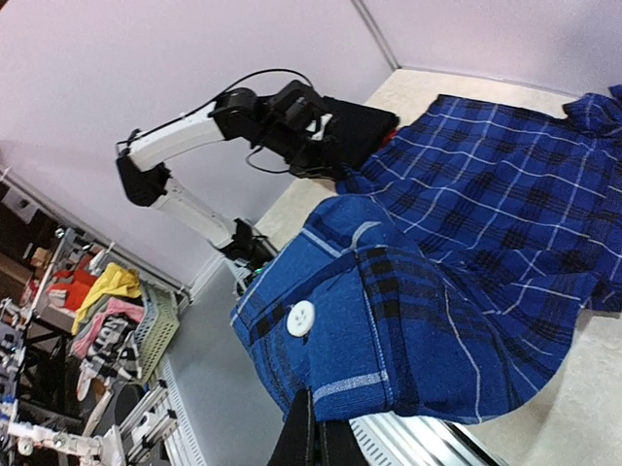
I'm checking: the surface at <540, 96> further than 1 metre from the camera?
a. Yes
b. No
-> b
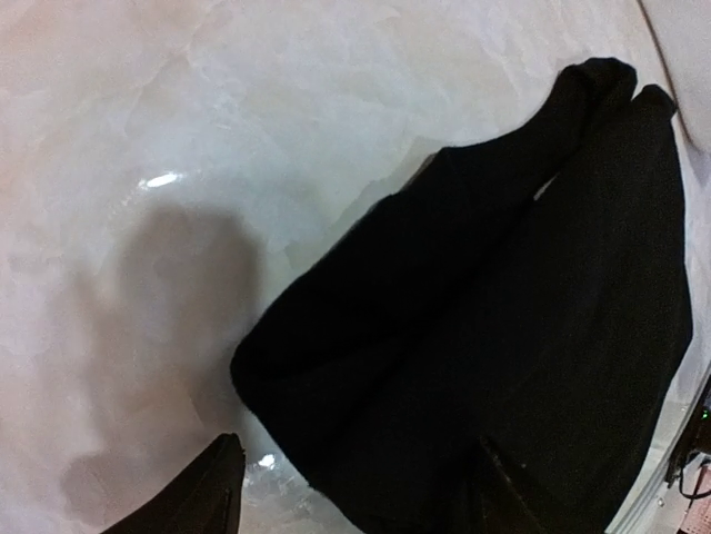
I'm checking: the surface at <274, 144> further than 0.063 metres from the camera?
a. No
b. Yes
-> b
